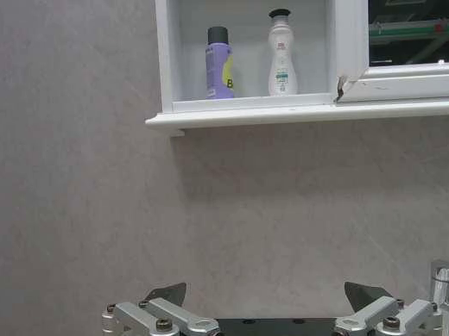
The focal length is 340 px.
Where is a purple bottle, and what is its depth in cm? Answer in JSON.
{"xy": [219, 63], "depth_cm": 55.4}
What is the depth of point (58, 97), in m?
0.663
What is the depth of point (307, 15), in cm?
61.6
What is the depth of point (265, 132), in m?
0.633
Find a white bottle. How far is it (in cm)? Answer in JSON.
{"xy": [281, 52], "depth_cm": 55.8}
